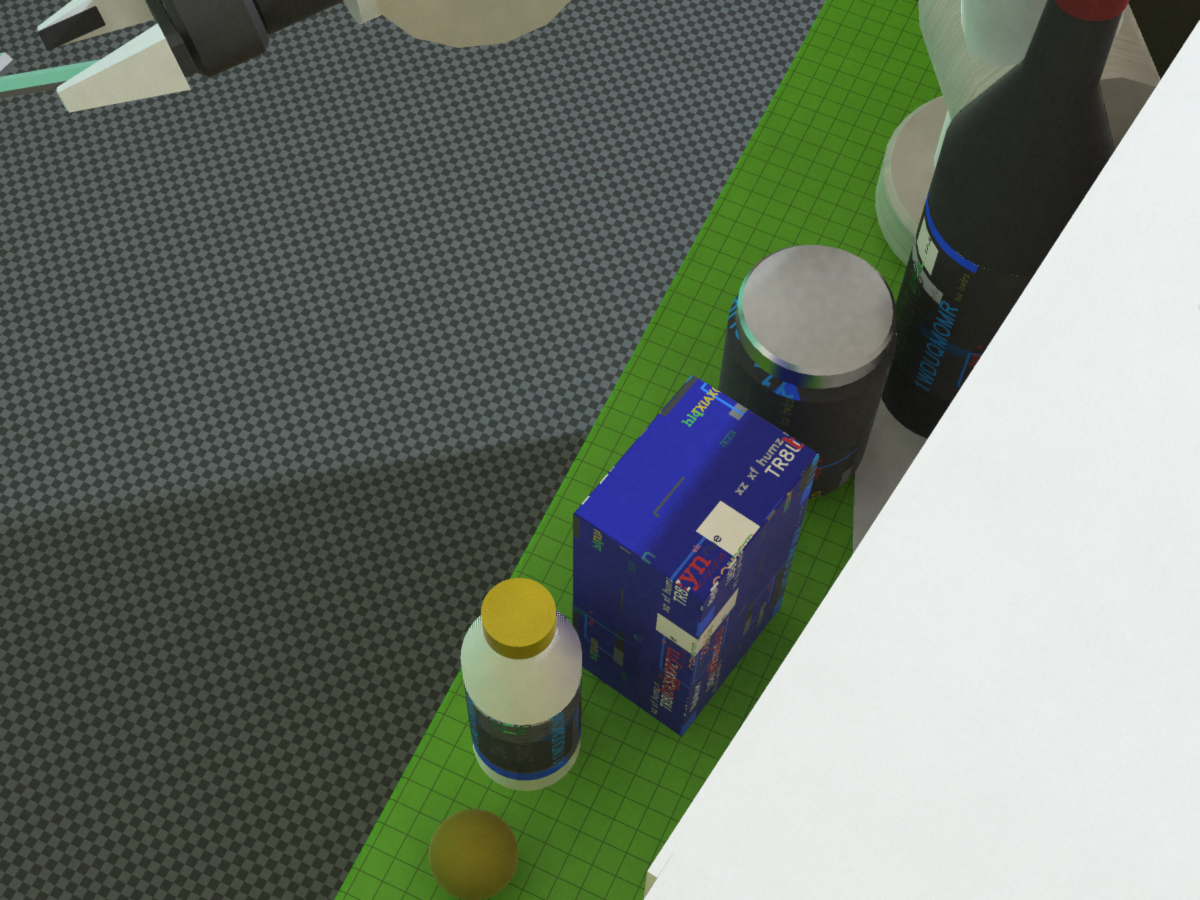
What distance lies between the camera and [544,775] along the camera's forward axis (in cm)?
77.7

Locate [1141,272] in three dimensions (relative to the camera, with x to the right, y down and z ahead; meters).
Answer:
(0.184, -0.060, 0.577)

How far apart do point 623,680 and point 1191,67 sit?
367mm

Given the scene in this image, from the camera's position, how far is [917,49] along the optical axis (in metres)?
1.023

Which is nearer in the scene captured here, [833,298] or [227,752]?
[833,298]

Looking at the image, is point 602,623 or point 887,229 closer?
point 602,623

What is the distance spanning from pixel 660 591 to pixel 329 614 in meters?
0.952

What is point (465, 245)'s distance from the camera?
1.811m

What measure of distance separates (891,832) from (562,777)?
1.094 ft

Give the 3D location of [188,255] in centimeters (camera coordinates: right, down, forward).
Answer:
(-43.6, -20.6, 179.9)

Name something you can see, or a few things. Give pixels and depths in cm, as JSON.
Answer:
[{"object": "ball", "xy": [473, 854], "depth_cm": 73.6}, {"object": "bottle", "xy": [523, 686], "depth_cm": 69.4}]

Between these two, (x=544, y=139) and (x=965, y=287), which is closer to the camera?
(x=965, y=287)

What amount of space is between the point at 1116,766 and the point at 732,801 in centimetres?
11.2

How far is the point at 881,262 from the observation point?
944 mm

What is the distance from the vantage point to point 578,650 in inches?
28.10

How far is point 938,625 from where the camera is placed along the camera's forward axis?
51.1 centimetres

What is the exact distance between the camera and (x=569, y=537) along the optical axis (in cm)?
85.7

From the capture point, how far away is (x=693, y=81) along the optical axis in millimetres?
1930
